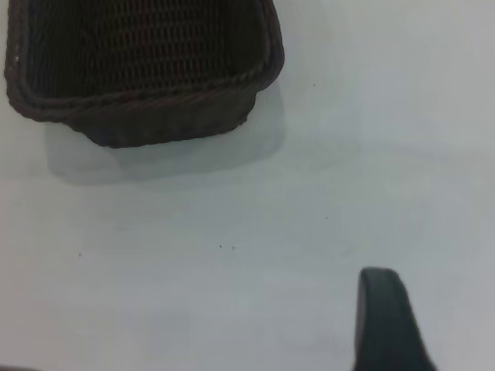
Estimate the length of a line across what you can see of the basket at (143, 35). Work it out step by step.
Actual span ≈ 19.7 cm
Edges: (7, 38), (281, 38)
Apparent span = 281 - 7 = 274 px
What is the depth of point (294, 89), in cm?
54.3
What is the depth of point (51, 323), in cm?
42.7
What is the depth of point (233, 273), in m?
0.451
